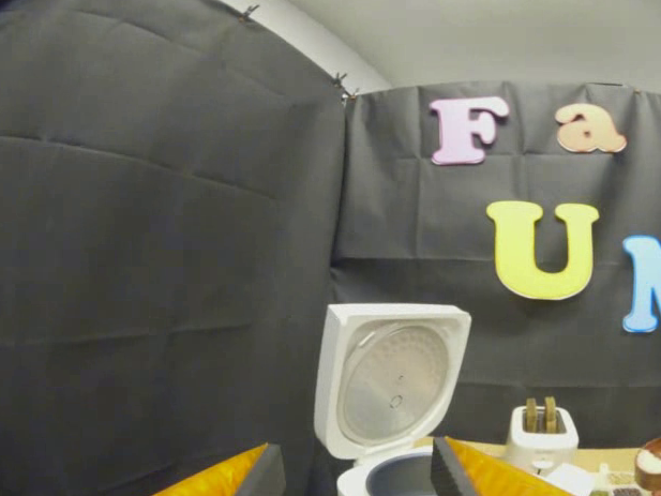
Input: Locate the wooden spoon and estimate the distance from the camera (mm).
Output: No wooden spoon visible.
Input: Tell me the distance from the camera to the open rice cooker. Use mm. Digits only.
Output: 449
